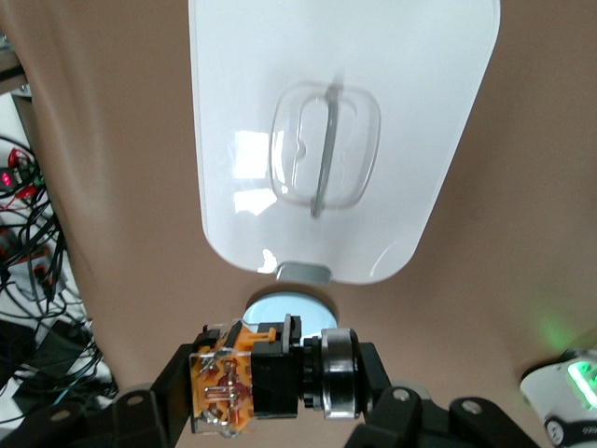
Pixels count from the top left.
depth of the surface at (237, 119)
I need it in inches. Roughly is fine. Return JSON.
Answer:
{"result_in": 13}
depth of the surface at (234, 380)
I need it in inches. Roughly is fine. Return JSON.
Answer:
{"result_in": 5}
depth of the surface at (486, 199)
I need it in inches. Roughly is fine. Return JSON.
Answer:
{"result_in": 21}
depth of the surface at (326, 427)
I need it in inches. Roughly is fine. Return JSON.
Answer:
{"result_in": 40}
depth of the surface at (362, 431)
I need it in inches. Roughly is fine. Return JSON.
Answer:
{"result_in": 3}
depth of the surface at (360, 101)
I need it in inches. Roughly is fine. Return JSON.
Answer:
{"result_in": 12}
